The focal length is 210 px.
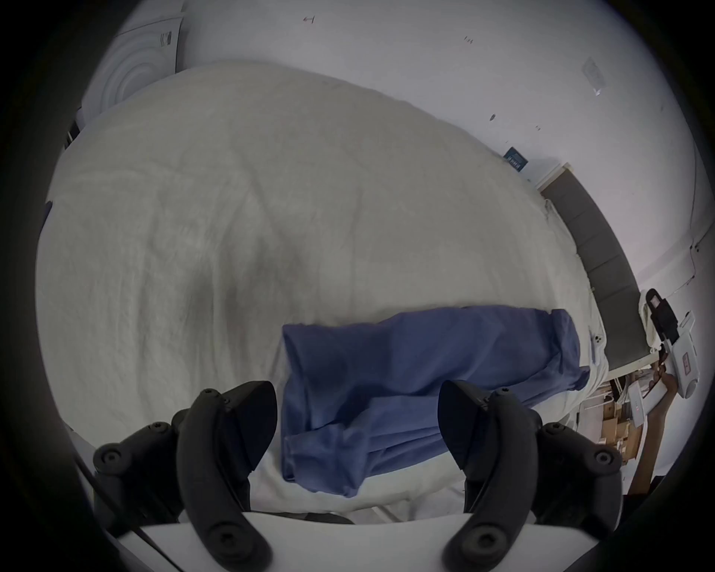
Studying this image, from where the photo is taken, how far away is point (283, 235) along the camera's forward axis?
0.190 meters

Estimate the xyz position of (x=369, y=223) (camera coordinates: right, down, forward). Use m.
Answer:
(0.013, -0.073, 0.238)

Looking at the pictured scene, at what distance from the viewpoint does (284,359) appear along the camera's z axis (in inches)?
5.88

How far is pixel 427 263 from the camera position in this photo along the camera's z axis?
24.7 cm

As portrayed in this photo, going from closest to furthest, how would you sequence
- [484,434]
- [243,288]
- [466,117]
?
1. [484,434]
2. [243,288]
3. [466,117]

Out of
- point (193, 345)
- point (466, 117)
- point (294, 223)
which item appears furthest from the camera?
point (466, 117)

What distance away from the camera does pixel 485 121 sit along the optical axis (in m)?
0.741

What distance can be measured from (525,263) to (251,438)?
0.537m

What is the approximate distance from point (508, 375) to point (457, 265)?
0.563 ft

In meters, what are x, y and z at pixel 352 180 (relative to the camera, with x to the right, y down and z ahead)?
(-0.008, -0.143, 0.260)

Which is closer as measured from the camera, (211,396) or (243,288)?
(211,396)

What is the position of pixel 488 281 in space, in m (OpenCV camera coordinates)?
(0.199, -0.008, 0.285)

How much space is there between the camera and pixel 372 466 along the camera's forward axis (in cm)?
13.2

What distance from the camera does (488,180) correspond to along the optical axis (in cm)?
50.9

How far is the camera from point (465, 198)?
368mm

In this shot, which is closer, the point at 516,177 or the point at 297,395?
the point at 297,395

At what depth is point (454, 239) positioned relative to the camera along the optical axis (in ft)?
0.954

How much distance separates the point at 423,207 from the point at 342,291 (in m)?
0.194

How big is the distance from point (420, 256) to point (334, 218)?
0.362 feet

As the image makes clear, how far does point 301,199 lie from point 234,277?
4.49 inches

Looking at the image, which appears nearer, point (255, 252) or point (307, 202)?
point (255, 252)

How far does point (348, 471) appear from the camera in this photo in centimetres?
12.0

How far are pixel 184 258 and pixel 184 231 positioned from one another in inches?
1.21
